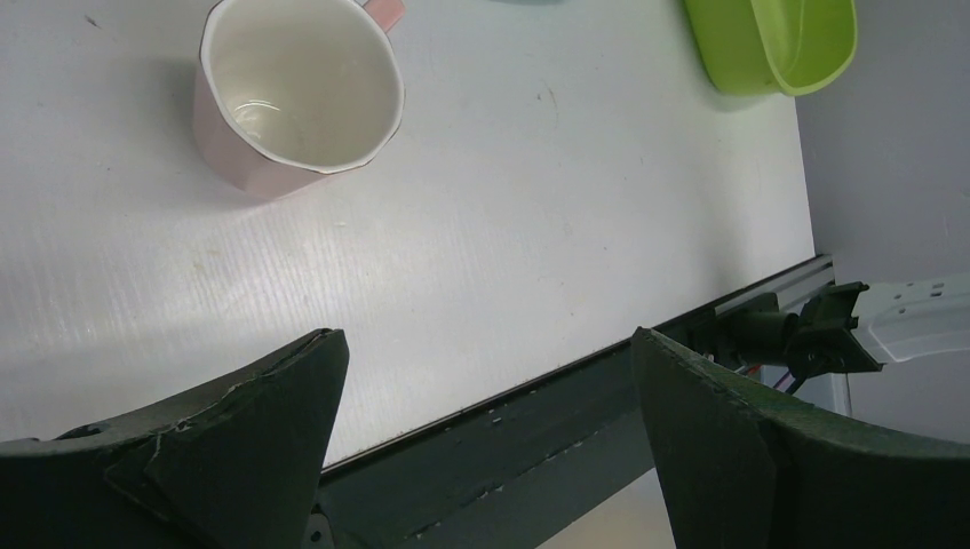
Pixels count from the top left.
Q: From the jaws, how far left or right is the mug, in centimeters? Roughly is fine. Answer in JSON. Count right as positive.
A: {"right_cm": -10}
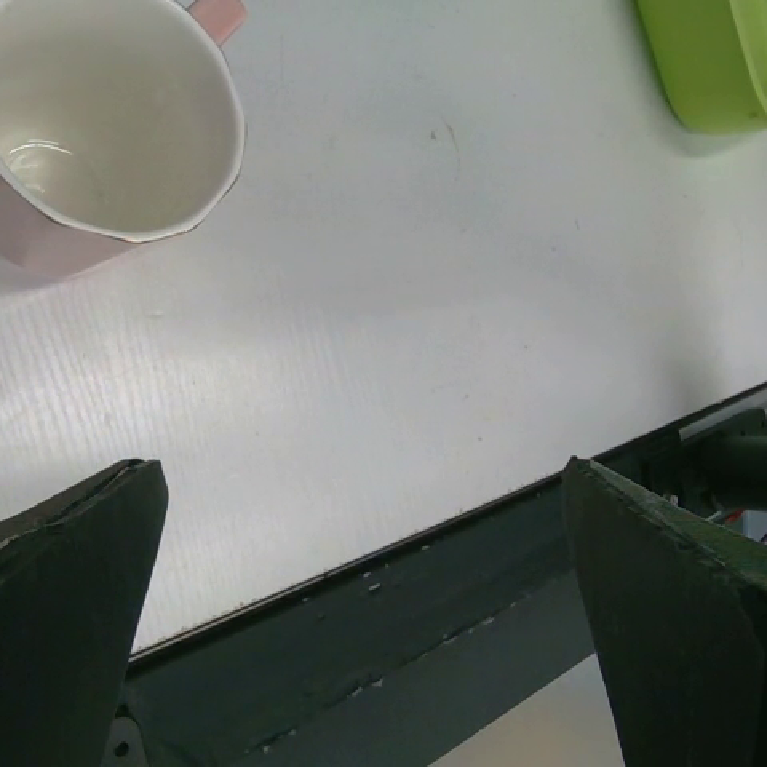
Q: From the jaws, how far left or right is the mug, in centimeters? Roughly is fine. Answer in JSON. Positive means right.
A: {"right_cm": -12}
